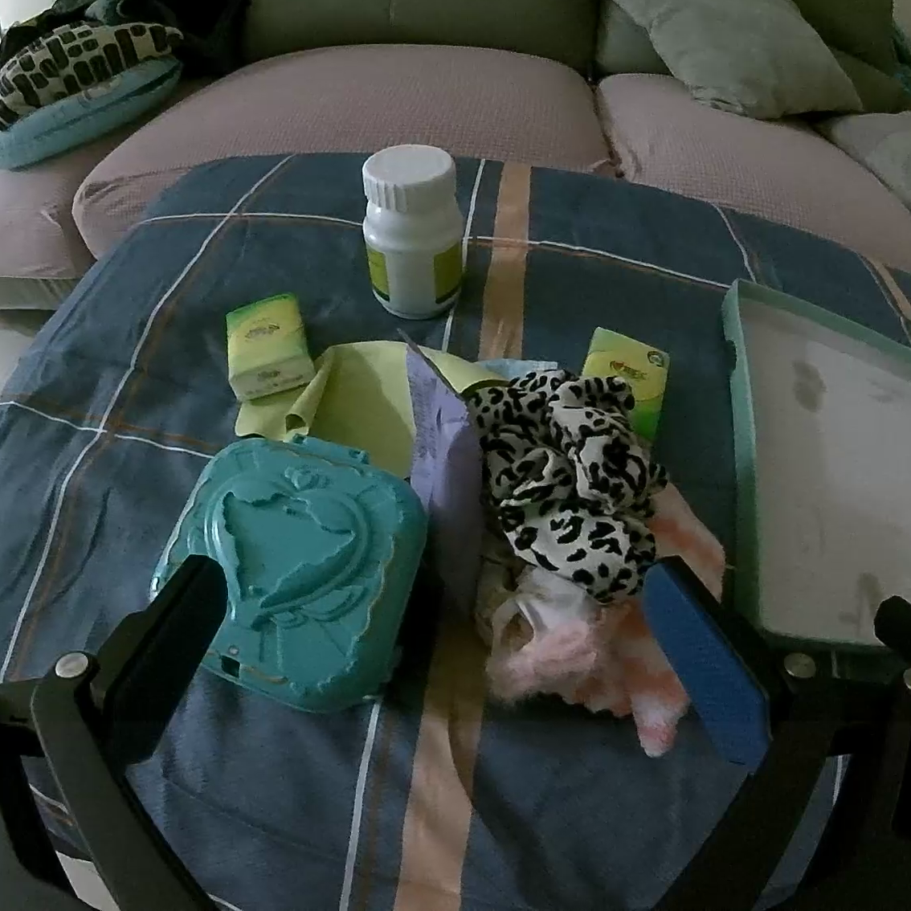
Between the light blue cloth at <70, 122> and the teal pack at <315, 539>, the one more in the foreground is the teal pack.
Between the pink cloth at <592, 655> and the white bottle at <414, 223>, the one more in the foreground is the pink cloth.
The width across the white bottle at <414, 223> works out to 5.6 cm.
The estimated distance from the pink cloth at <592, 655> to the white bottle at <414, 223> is 21.6 cm.
